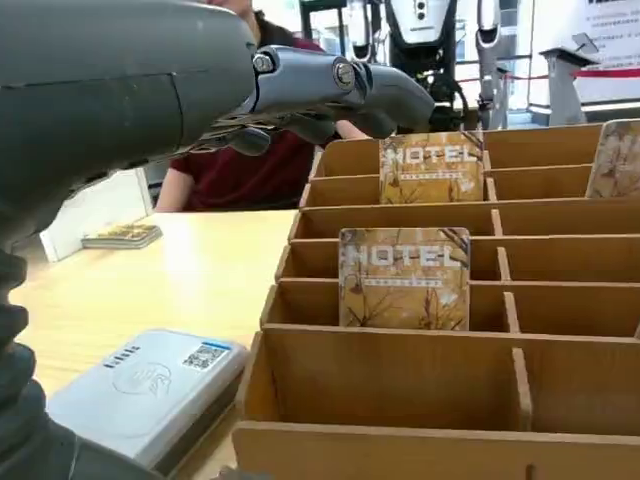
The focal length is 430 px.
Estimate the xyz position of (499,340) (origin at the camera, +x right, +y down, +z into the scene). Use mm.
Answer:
(63, 35, 149)

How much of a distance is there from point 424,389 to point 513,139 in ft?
0.484

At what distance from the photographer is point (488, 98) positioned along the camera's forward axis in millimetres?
1640

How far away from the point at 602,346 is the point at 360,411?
0.093 metres

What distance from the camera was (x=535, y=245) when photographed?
0.179 meters

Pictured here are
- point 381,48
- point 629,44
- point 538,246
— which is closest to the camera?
point 538,246

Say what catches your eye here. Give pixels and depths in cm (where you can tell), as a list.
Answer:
- flat white card reader [148, 384]
- box [394, 384]: 16.8 cm

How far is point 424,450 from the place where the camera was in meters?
0.130

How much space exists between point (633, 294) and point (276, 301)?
14.0cm

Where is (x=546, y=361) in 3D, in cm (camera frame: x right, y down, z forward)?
(7.9, 4.2, 14.7)

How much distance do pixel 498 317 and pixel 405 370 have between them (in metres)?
0.044

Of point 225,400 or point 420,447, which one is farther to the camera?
point 225,400

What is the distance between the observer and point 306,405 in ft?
0.601

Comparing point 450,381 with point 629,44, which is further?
point 629,44

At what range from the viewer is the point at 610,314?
0.160 metres

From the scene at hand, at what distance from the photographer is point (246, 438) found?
143mm

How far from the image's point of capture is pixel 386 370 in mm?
166

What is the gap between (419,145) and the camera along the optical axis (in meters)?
0.226
